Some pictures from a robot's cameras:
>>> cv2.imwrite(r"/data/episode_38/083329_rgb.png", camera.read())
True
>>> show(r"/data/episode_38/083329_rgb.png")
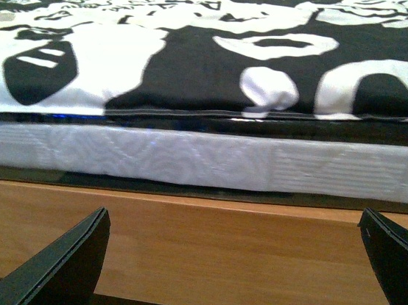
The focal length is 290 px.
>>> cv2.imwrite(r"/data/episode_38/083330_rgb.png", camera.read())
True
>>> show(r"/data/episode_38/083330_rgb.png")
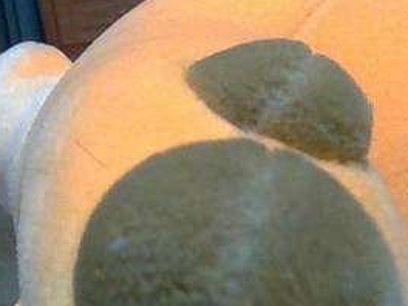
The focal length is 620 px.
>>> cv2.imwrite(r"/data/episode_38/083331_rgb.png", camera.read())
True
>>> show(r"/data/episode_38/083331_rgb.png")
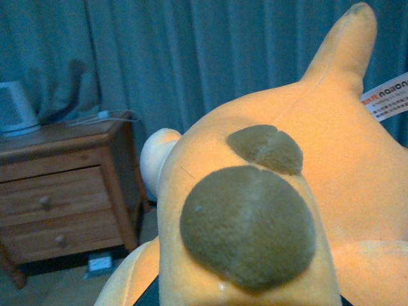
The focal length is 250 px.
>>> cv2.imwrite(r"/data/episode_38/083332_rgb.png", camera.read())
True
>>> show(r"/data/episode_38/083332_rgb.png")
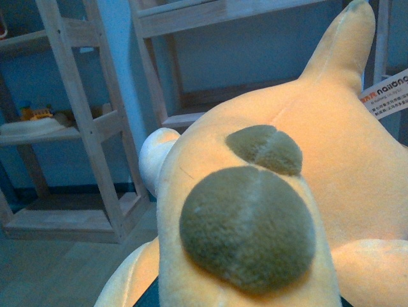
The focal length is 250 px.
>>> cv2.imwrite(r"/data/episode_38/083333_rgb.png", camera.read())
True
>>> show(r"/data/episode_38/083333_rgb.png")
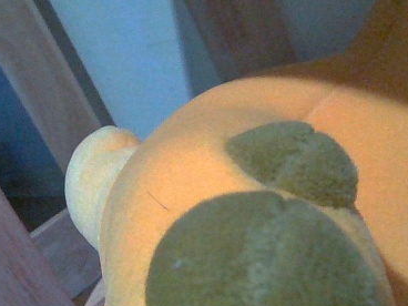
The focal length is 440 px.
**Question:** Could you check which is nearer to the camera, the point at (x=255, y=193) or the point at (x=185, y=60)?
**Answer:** The point at (x=255, y=193)

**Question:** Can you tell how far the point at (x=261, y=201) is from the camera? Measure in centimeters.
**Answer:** Roughly 6.1 centimetres

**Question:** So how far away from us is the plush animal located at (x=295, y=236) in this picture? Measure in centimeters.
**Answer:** Roughly 5.7 centimetres

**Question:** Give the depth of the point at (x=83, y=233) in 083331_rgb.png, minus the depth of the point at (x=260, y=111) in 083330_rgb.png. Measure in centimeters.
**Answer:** 79.9 centimetres

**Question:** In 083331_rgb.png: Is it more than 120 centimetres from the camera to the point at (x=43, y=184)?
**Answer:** No

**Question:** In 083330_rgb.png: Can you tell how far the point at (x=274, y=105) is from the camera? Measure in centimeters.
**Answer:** Roughly 6.8 centimetres

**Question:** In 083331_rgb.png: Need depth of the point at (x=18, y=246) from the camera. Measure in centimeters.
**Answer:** Roughly 87.4 centimetres

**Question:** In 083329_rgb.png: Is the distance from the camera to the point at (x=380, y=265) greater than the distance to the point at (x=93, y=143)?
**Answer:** No

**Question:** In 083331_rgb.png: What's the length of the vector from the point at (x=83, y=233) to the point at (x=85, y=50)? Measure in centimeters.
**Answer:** Roughly 68.7 centimetres

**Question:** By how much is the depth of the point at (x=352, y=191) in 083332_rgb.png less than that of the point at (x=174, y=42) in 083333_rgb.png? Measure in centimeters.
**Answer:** 31.4 centimetres

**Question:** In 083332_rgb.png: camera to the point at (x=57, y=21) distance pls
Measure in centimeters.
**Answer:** Roughly 76.7 centimetres

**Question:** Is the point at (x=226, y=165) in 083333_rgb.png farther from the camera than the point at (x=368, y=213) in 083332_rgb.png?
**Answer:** No

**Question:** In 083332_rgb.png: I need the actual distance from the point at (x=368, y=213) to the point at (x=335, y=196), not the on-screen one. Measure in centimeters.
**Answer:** Roughly 1.7 centimetres

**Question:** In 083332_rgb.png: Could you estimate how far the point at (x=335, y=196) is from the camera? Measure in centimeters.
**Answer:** Roughly 10.8 centimetres

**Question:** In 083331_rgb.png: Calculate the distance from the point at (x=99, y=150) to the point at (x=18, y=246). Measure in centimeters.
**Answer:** Roughly 47.8 centimetres

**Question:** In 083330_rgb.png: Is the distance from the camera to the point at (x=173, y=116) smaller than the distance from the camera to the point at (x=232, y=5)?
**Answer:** Yes

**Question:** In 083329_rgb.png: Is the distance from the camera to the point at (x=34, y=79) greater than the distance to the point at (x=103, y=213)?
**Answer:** Yes

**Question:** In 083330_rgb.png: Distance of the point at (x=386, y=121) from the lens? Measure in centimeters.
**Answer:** Roughly 11.2 centimetres

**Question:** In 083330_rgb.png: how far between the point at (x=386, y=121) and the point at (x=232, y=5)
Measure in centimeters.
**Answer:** Roughly 3.4 centimetres

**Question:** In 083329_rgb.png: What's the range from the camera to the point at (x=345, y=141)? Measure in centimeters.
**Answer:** Roughly 21.7 centimetres

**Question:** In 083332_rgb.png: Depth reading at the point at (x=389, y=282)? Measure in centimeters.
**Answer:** Roughly 9.3 centimetres

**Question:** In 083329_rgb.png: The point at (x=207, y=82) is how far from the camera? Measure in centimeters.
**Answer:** Roughly 23.7 centimetres

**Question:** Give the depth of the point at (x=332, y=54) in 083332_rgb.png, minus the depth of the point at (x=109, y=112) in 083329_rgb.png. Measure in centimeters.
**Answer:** -9.5 centimetres

